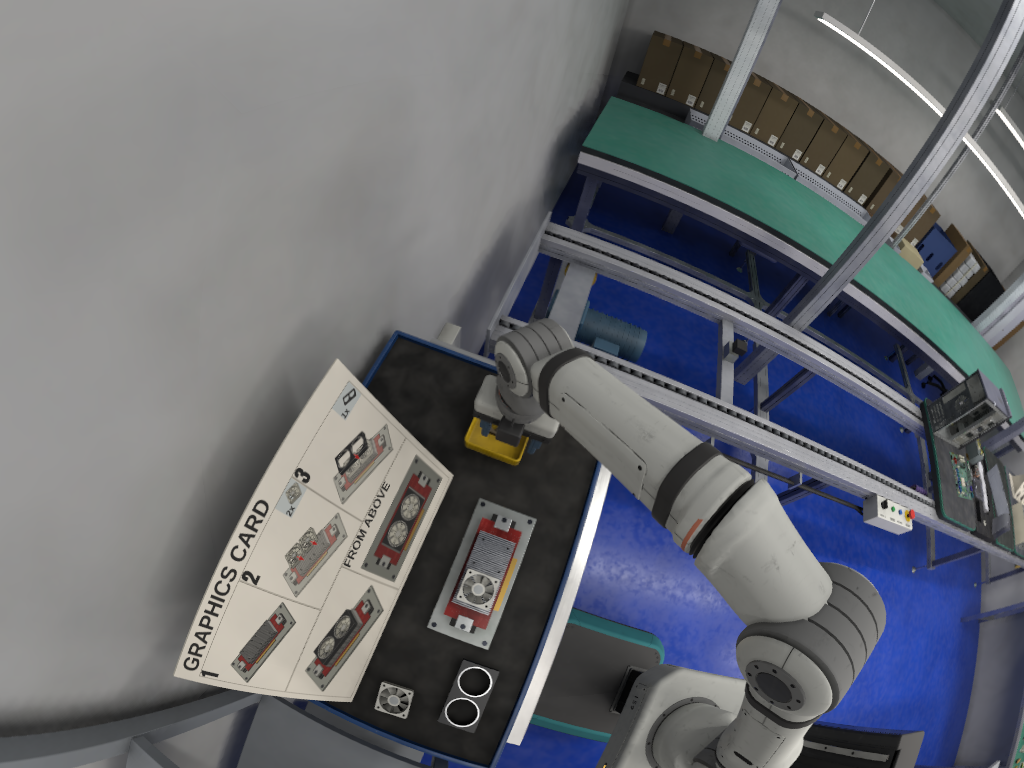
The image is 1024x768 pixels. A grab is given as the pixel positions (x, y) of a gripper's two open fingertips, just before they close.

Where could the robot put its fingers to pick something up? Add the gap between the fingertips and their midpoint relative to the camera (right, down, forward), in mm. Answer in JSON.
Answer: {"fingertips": [[370, 692], [418, 707]], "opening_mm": 75, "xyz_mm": [-179, 479, 456]}

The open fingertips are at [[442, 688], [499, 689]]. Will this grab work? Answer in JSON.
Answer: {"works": true}

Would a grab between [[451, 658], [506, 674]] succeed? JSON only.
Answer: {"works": false, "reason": "off_balance"}

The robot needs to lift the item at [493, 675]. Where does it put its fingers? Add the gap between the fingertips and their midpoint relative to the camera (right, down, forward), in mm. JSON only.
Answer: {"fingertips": [[443, 686], [494, 703]], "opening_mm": 83, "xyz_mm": [-65, 471, 476]}

